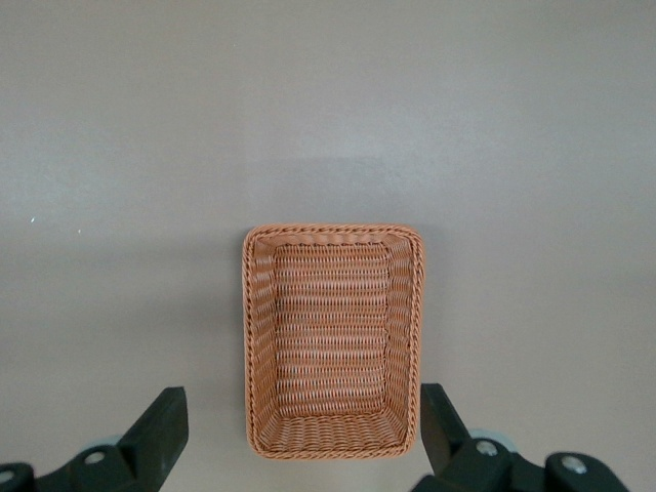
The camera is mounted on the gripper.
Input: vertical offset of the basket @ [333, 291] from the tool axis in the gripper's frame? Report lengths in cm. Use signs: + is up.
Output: -5.5
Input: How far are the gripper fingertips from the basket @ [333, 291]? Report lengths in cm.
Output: 42.7
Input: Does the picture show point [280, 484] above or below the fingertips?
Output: below
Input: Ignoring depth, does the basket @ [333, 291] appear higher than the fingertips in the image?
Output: yes
